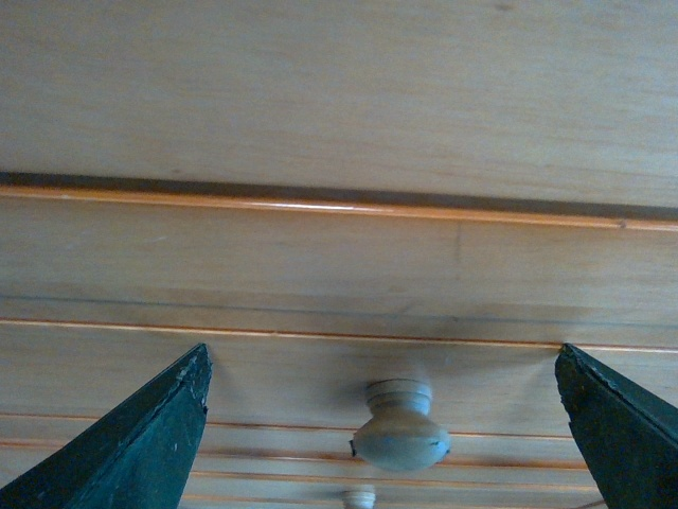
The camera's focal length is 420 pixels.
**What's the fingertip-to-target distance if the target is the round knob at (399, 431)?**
Roughly 2.2 centimeters.

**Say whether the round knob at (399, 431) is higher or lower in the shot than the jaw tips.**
Lower.

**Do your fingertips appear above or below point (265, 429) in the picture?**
Above.

